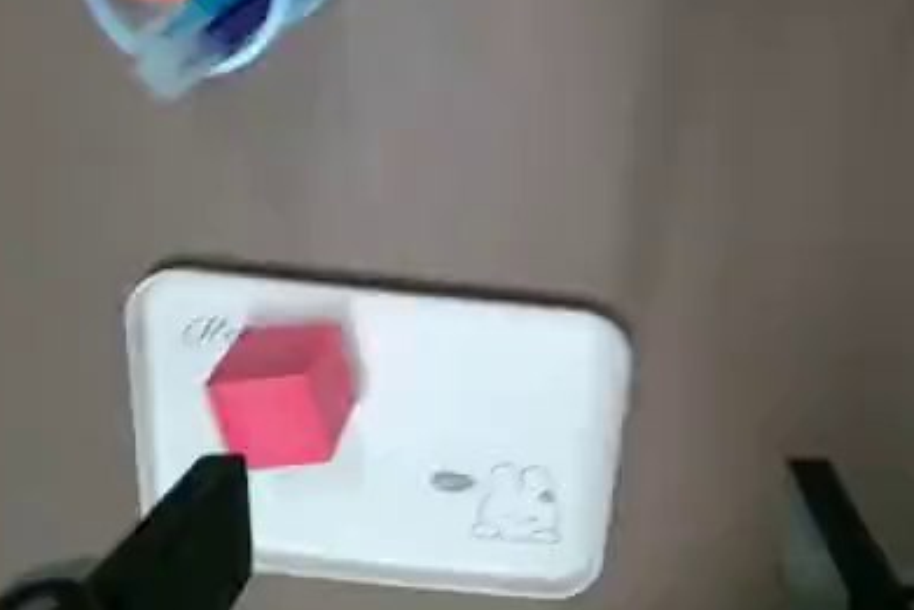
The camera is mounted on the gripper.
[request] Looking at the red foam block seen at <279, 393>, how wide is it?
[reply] 9.0 centimetres
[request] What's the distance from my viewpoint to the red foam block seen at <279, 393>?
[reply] 50.4 centimetres
